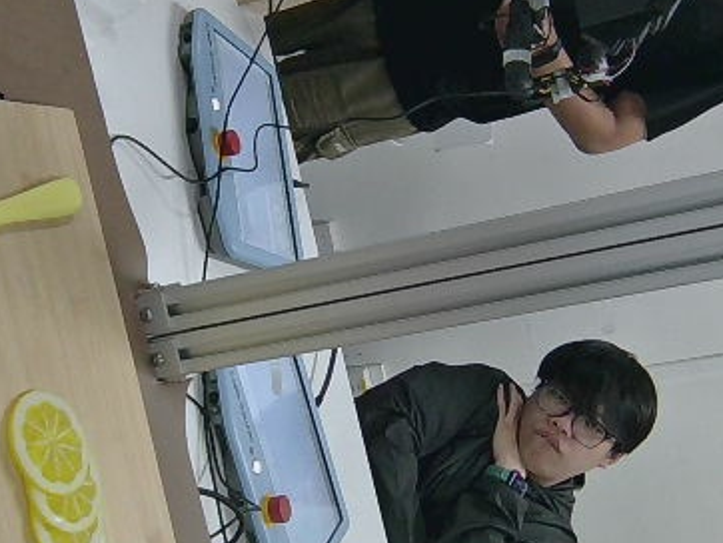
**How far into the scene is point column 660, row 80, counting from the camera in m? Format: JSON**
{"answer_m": 1.56}

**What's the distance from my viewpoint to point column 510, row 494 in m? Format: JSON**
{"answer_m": 1.49}

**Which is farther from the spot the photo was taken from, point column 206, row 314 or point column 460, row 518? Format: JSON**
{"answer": "point column 460, row 518"}

